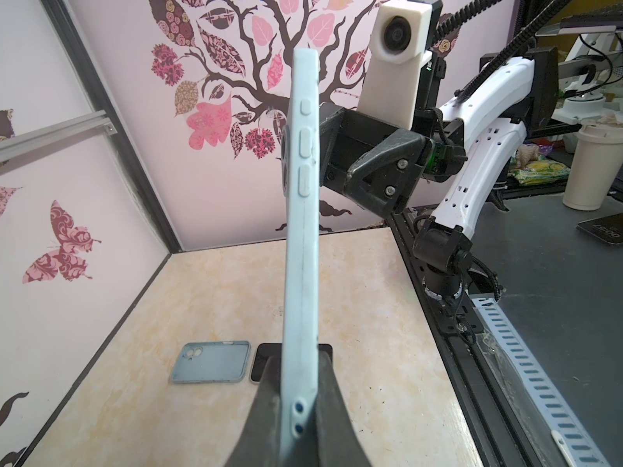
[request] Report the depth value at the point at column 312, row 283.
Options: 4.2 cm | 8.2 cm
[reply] 8.2 cm
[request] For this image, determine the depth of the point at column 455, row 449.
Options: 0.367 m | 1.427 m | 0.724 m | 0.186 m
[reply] 0.367 m
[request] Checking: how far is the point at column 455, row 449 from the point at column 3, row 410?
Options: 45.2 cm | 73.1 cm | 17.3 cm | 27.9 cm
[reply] 73.1 cm
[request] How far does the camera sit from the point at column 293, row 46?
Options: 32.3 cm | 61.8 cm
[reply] 61.8 cm
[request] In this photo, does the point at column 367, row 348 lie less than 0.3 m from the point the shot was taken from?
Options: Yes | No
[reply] No
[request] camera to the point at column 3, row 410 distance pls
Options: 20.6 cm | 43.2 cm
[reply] 43.2 cm
